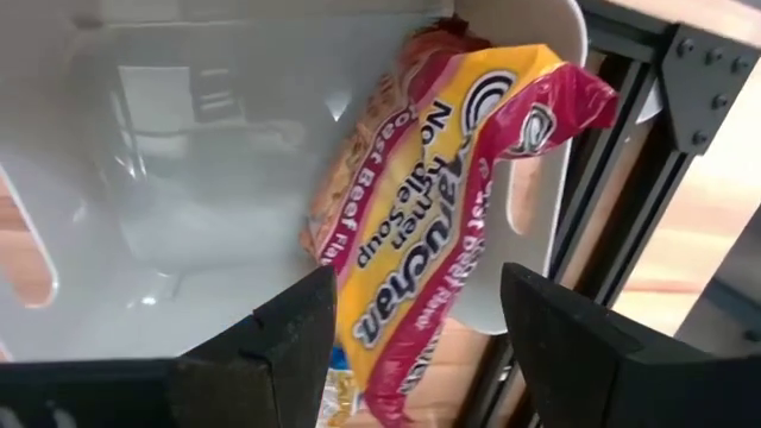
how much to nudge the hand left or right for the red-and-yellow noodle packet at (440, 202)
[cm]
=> 0.6 cm right
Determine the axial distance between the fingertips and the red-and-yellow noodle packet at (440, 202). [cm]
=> 1.9 cm
